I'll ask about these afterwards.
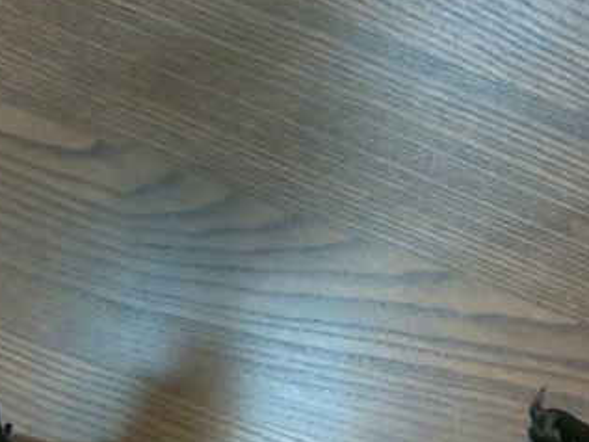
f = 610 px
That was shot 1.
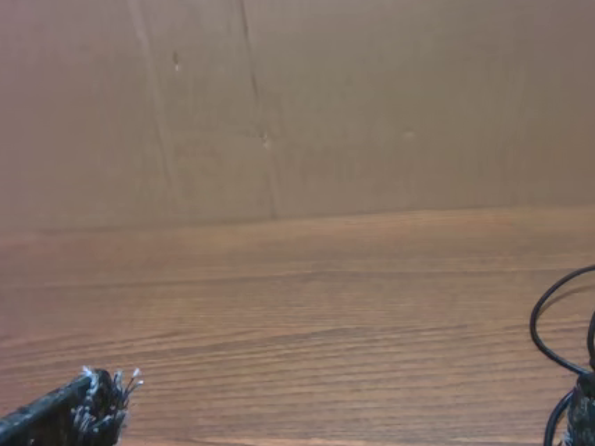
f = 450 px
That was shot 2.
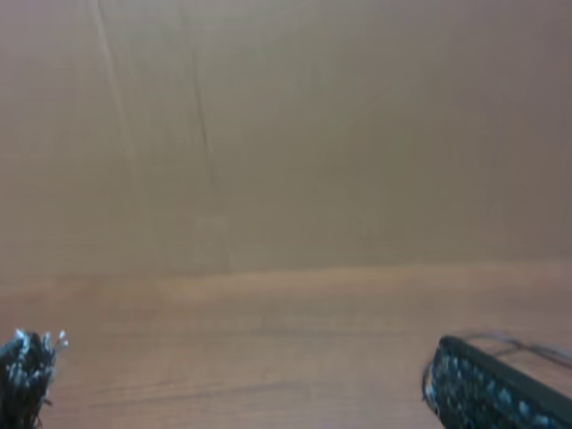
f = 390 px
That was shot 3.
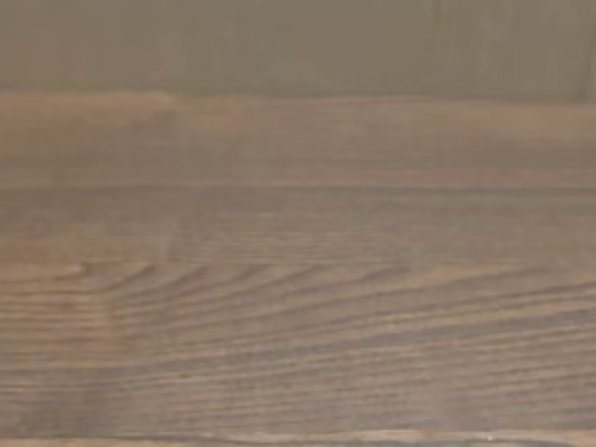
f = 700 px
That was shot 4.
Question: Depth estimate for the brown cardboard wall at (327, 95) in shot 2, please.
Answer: 22.9 inches

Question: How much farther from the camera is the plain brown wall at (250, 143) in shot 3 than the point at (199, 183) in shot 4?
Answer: 6.2 inches

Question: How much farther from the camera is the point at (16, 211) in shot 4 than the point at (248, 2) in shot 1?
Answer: 7.0 inches

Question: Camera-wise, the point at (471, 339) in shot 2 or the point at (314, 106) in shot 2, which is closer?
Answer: The point at (471, 339) in shot 2

